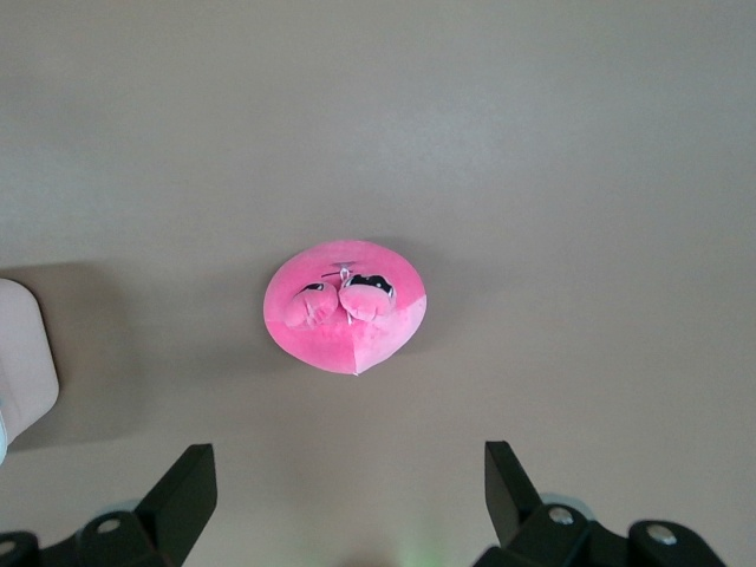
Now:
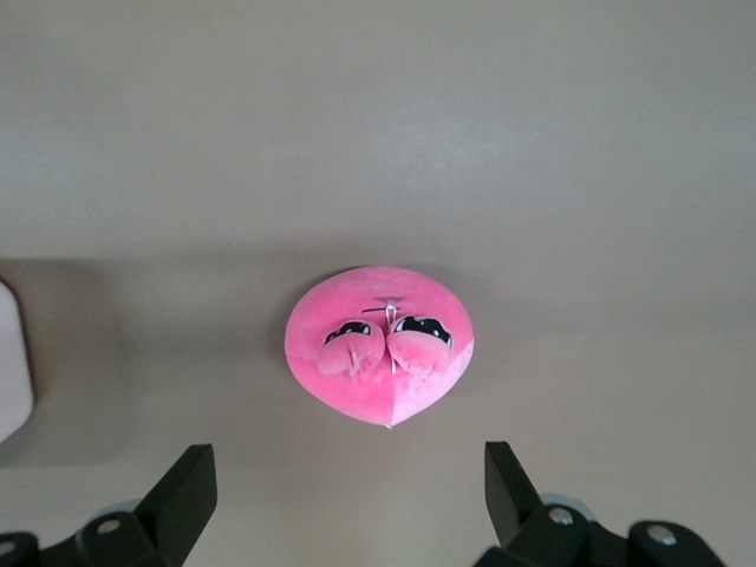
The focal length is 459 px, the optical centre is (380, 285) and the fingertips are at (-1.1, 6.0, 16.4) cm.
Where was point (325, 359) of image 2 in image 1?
[288, 314]
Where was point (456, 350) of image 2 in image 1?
[403, 301]
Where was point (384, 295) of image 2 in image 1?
[339, 262]
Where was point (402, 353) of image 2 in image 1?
[350, 303]
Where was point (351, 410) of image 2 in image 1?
[321, 362]
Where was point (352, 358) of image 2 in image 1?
[307, 309]
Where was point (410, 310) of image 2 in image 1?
[361, 271]
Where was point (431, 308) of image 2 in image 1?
[381, 269]
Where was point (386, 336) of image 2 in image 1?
[338, 291]
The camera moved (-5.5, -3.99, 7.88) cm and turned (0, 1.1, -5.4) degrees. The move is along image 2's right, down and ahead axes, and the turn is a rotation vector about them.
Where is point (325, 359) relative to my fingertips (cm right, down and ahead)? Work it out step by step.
In image 1: (288, 314)
Lens distortion: small
Corrected for the turn = (288, 314) rotated by (0, -1.1, 5.4) degrees = (276, 305)
Shift in y = 305 − 359 = -54 px
Pixels from centre = 305 − 285 = 20 px
Depth = (focal length × move down − pixels from centre × move ahead) ÷ shift = (459 × (-3.99) − 20 × 7.88) ÷ (-54) = (-1831.41 − 157.6) ÷ (-54) = -1989.01 ÷ (-54) = 36.8 cm
Right of the camera = (x − centre x) × depth ÷ focal length = (325 − 380) × 36.8 ÷ 459 = -4.4 cm
Down from the camera = (y − centre y) × depth ÷ focal length = (359 − 285) × 36.8 ÷ 459 = 5.9 cm
From the fingertips = (right, down, depth) − fingertips = (-4.4, 5.9, 36.8) − (-1.1, 6.0, 16.4) = (-3.3, -0.1, 20.4) cm
Would closing now pinch that exact spot? no
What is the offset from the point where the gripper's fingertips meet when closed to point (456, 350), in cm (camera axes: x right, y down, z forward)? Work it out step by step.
In image 1: (403, 301)
Lens distortion: small
Corrected for the turn = (403, 301) rotated by (0, -1.1, 5.4) degrees = (393, 303)
Shift in x = 393 − 456 = -63 px
Pixels from centre = 393 − 380 = 13 px
Depth = (focal length × move right − pixels from centre × move ahead) ÷ shift = (459 × (-5.5) − 13 × 7.88) ÷ (-63) = (-2524.5 − 102.44) ÷ (-63) = -2626.94 ÷ (-63) = 41.7 cm
Right of the camera = (x − centre x) × depth ÷ focal length = (456 − 380) × 41.7 ÷ 459 = 6.9 cm
Down from the camera = (y − centre y) × depth ÷ focal length = (350 − 285) × 41.7 ÷ 459 = 5.9 cm
From the fingertips = (right, down, depth) − fingertips = (6.9, 5.9, 41.7) − (-1.1, 6.0, 16.4) = (8.0, -0.1, 25.3) cm
Would closing now pinch that exact spot? no
